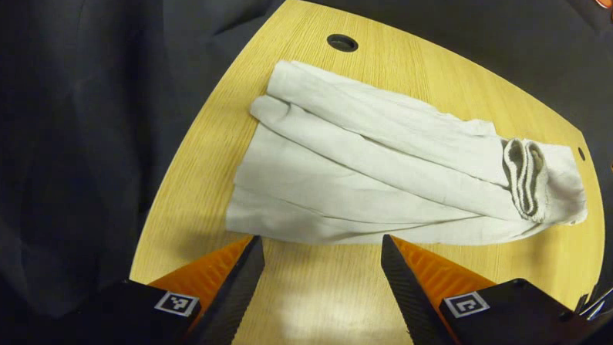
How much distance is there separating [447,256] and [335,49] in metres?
0.380

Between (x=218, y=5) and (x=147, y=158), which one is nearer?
(x=218, y=5)

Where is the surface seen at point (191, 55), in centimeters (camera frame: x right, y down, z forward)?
(-21.9, -23.5, 37.3)

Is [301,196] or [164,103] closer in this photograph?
[301,196]

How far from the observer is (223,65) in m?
0.426

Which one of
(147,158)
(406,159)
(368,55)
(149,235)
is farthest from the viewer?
(147,158)

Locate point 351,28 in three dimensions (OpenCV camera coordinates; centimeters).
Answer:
(8.3, -30.9, 38.8)

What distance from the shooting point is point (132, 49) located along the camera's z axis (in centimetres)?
28.8

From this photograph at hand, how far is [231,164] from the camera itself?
0.245 meters

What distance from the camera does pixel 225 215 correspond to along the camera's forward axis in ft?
0.737

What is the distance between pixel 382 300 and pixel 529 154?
369mm

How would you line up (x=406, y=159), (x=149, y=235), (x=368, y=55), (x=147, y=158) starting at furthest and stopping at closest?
1. (x=147, y=158)
2. (x=368, y=55)
3. (x=406, y=159)
4. (x=149, y=235)

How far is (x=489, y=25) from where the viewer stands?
0.310 meters

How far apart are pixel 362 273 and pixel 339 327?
0.071 m

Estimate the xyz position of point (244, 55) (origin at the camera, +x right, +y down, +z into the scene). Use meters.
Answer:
(-0.093, -0.187, 0.312)

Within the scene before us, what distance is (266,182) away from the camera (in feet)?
0.777

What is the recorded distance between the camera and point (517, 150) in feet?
1.007

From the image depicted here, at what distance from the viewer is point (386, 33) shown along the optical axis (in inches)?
15.88

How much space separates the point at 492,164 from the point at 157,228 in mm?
439

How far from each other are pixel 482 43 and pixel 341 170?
0.474m

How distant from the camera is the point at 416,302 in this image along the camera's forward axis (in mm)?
85

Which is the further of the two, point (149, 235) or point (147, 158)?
point (147, 158)

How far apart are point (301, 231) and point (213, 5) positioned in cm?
41.8
